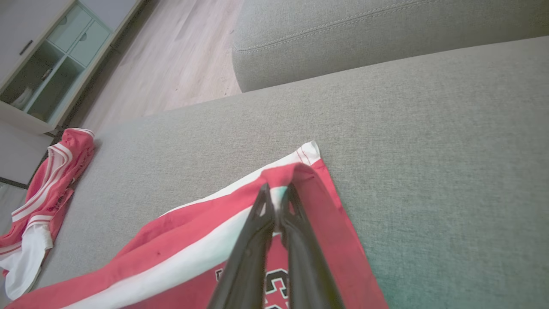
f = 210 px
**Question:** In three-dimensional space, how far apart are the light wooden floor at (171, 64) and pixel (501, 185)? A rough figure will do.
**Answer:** 167 cm

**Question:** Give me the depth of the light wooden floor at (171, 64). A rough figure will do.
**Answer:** 139 cm

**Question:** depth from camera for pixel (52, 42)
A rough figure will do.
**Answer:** 146 cm

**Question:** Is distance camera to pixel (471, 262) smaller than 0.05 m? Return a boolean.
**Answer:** false

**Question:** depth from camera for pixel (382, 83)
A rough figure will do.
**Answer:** 20 cm

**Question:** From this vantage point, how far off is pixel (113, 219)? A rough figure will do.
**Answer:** 28 cm

